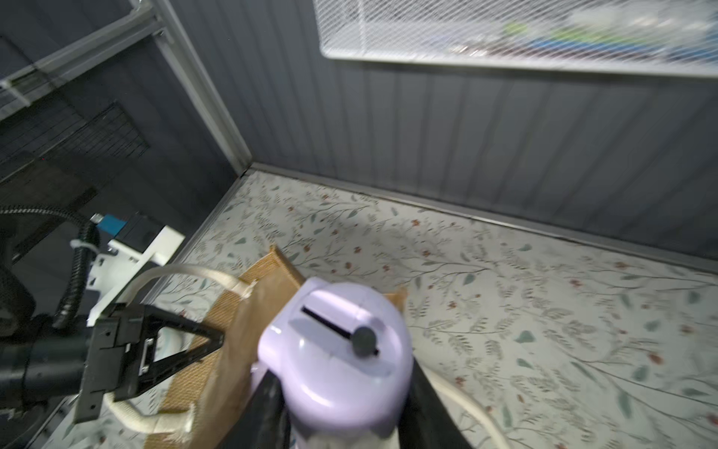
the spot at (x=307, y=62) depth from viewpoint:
49.2 cm
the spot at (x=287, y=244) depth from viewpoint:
60.4 cm
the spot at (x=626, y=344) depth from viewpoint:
40.0 cm
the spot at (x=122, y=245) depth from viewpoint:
22.0 cm
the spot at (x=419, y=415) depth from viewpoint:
6.7 cm
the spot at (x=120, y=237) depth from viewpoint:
22.1 cm
